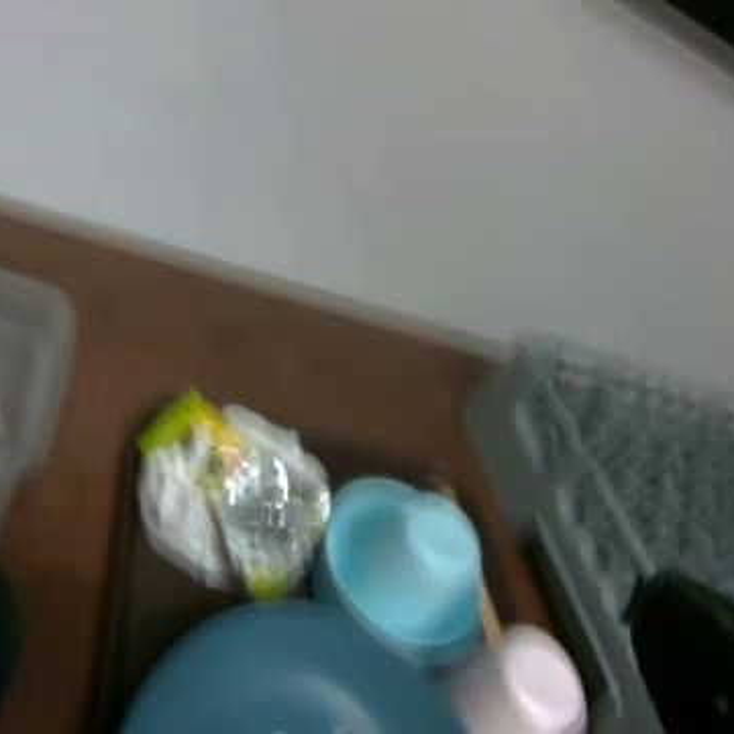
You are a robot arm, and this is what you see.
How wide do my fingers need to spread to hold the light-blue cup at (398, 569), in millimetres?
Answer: 105 millimetres
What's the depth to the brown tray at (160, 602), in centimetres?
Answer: 38.4 centimetres
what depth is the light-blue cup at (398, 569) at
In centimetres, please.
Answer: 40.3 centimetres
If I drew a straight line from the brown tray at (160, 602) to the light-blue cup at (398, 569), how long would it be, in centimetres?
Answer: 14.3 centimetres
